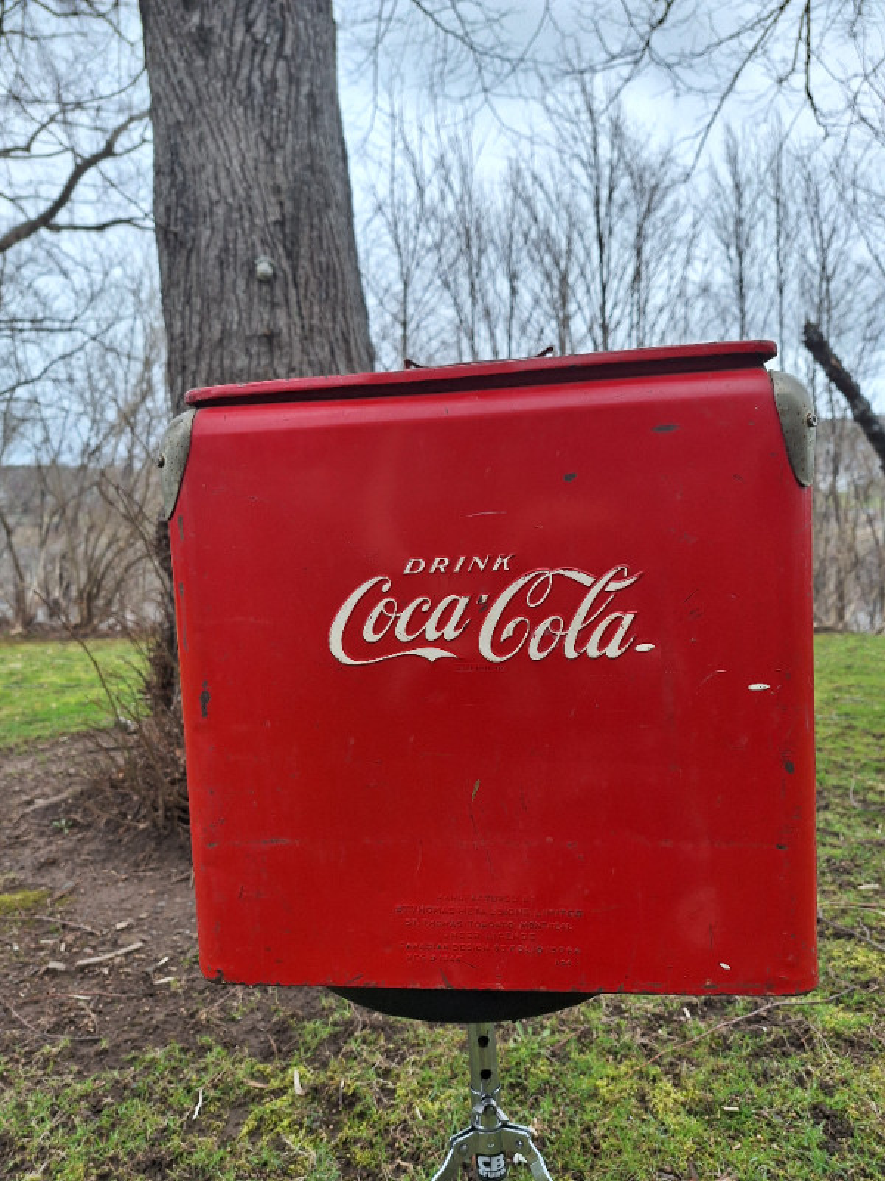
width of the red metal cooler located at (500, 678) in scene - 0.440 meters.
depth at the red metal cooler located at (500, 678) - 0.673 meters.
